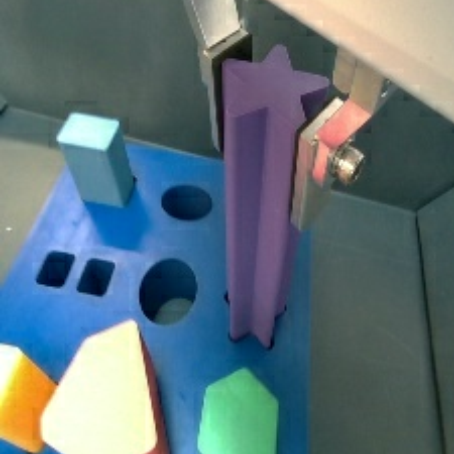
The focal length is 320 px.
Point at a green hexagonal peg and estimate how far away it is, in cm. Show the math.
Pixel: (241, 426)
Endpoints: (200, 427), (277, 427)
Size in the image = 277 - 200 = 77 px
True size ≈ 3.7 cm
Depth = focal length · true size / size in the image = 320 · 3.7 / 77 = 15.4 cm
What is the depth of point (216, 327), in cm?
22.7
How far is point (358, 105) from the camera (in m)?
0.108
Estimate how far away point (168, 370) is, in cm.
21.1
